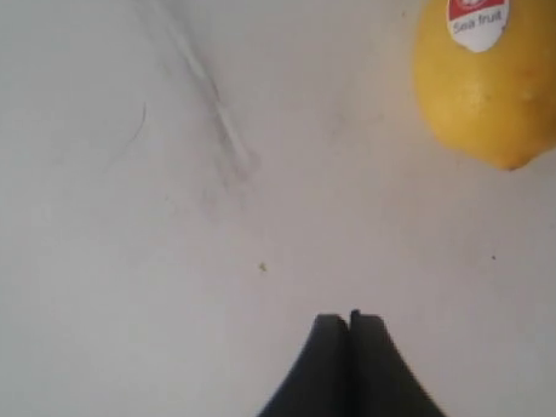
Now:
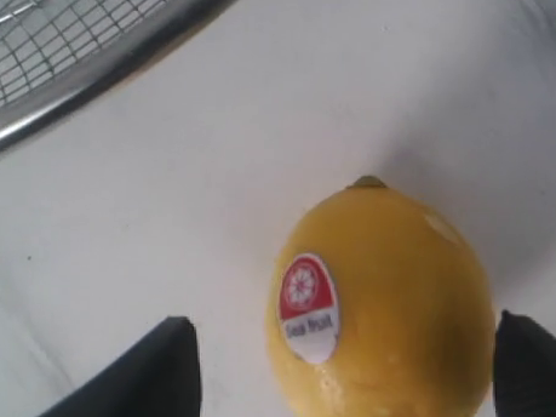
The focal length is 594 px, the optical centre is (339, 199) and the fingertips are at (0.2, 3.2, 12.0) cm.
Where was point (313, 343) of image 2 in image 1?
[480, 34]
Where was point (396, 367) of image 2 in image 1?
[546, 60]
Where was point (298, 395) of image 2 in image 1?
[444, 92]
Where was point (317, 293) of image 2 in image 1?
out of view
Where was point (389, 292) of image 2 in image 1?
out of view
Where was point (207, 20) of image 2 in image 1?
out of view
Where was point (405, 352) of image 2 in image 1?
[555, 49]
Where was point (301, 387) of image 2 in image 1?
[451, 82]
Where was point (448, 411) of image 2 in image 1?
out of view
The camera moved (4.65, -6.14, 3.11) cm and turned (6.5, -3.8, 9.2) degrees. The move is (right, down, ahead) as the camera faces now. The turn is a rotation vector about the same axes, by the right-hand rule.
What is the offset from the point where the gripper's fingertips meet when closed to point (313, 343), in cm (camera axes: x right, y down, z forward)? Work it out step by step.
Match in image 1: (480, 34)
Lens distortion: small
Corrected for the turn = (480, 34) rotated by (-6.5, 3.8, -9.2) degrees = (495, 79)
Parallax in y = 79 - 343 = -264 px
Pixels from centre = 79 - 199 = -120 px
Depth = (focal length * move down - pixels from centre * move ahead) / parallax = (594 * (-6.14) - (-120) * 3.11) / (-264) = (-3647.16 - (-373.2)) / (-264) = -3273.96 / (-264) = 12.4 cm
Right of the camera = (x - centre x) * depth / focal length = (313 - 339) * 12.4 / 594 = -0.5 cm
Down from the camera = (y - centre y) * depth / focal length = (343 - 199) * 12.4 / 594 = 3.0 cm
From the fingertips = (right, down, depth) - fingertips = (-0.5, 3.0, 12.4) - (0.2, 3.2, 12.0) = (-0.7, -0.2, 0.4) cm
Is that point where the fingertips would close? yes
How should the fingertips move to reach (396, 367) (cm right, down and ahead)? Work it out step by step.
Match in image 1: (546, 60)
Lens distortion: small
Corrected for the turn = (546, 60) rotated by (-6.5, 3.8, -9.2) degrees = (566, 93)
Parallax in y = 93 - 367 = -274 px
Pixels from centre = 93 - 199 = -106 px
Depth = (focal length * move down - pixels from centre * move ahead) / parallax = (594 * (-6.14) - (-106) * 3.11) / (-274) = (-3647.16 - (-329.66)) / (-274) = -3317.5 / (-274) = 12.1 cm
Right of the camera = (x - centre x) * depth / focal length = (396 - 339) * 12.1 / 594 = 1.2 cm
Down from the camera = (y - centre y) * depth / focal length = (367 - 199) * 12.1 / 594 = 3.4 cm
From the fingertips = (right, down, depth) - fingertips = (1.2, 3.4, 12.1) - (0.2, 3.2, 12.0) = (1.0, 0.2, 0.1) cm
Is that point where the fingertips would close? yes
